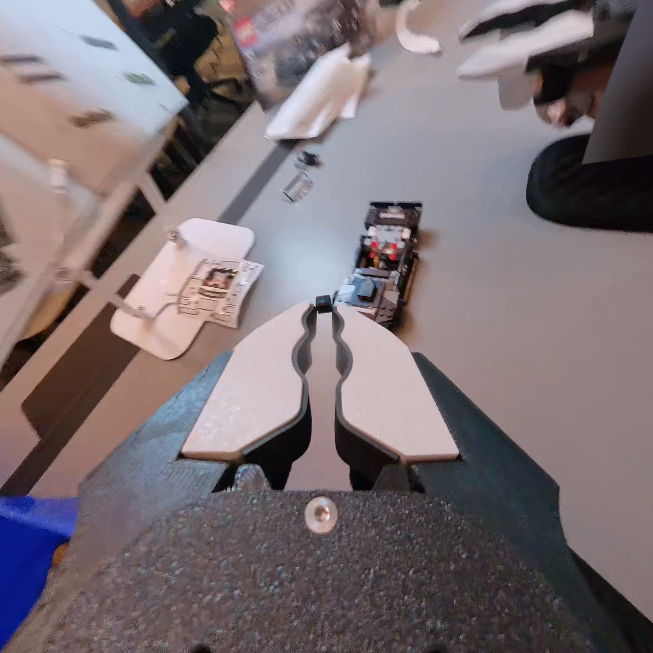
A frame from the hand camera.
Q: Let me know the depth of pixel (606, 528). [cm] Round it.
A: Approx. 19 centimetres
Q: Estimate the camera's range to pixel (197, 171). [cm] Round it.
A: Approx. 54 centimetres
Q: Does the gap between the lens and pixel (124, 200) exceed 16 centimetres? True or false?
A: True
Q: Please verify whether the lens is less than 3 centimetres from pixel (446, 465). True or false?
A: False
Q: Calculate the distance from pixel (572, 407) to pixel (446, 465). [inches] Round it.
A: Approx. 10 inches
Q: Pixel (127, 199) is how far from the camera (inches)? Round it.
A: Approx. 11 inches
